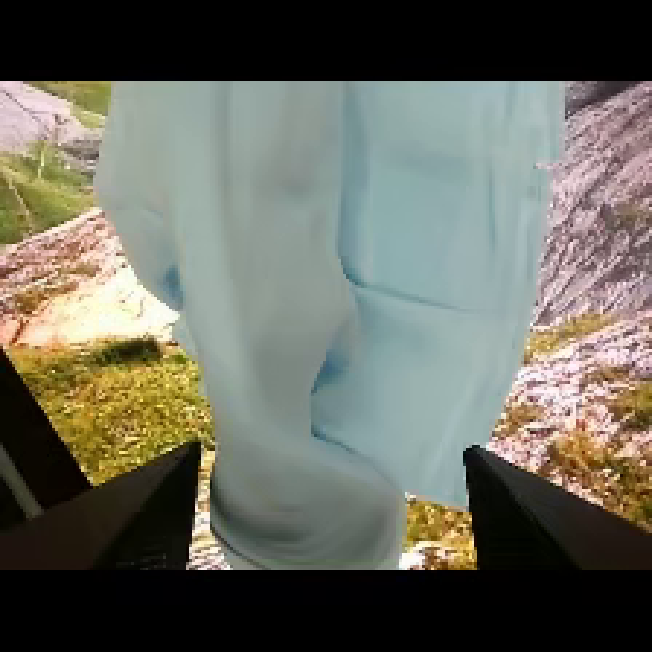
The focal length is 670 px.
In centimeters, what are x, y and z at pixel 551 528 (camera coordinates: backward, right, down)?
(-12.6, 5.0, 3.1)

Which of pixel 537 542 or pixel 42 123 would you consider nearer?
pixel 537 542

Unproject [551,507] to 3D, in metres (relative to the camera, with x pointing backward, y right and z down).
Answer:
(-0.131, 0.052, 0.029)

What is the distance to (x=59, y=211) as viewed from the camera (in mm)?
563

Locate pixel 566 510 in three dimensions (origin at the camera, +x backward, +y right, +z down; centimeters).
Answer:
(-12.9, 5.4, 2.9)

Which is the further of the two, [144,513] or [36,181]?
[36,181]

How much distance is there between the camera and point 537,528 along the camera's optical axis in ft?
0.431

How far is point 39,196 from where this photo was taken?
0.565 metres

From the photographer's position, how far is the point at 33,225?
0.560 meters

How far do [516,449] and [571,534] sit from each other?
425 millimetres

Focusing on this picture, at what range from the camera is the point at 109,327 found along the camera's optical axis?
0.545m

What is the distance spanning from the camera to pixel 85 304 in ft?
1.799

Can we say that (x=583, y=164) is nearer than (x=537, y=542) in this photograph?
No

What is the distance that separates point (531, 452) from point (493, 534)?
396 mm

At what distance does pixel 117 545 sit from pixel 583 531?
0.084 metres

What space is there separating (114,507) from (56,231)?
480mm

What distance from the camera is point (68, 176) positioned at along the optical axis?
56.8 cm

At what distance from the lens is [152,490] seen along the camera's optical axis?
0.460 ft

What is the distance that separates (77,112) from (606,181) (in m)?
0.453

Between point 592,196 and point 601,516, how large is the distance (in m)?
0.503

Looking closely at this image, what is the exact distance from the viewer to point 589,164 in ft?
1.839
